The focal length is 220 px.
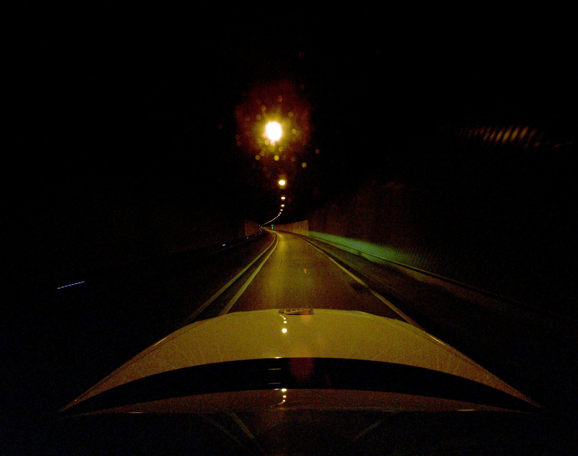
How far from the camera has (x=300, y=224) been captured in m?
43.9

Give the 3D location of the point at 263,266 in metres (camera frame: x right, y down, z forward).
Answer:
(-1.18, 1.56, 8.55)

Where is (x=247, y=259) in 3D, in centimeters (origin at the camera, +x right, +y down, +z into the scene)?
(-219, 157, 1041)

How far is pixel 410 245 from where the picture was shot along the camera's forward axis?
5.92 metres

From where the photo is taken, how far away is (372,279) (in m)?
6.07

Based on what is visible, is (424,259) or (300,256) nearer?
(424,259)

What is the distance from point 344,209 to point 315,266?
20.0 ft

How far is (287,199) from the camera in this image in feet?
81.7

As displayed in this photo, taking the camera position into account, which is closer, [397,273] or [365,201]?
[397,273]

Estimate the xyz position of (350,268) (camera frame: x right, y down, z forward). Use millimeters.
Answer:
(2104, 1521, 7934)

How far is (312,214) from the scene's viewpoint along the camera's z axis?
28.4 metres

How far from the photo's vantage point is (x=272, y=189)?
1891cm

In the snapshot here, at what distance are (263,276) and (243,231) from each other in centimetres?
2453

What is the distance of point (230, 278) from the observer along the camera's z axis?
659cm

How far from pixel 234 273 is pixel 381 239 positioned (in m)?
5.32

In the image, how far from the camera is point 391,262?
7119 mm

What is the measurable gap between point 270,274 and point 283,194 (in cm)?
1510

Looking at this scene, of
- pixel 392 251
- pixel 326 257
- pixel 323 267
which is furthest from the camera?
pixel 326 257

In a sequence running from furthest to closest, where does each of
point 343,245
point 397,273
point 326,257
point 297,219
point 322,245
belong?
point 297,219, point 322,245, point 343,245, point 326,257, point 397,273

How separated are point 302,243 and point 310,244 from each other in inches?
34.8

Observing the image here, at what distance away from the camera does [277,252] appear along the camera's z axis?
521 inches

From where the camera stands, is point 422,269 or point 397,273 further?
point 397,273

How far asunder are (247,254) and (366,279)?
813cm
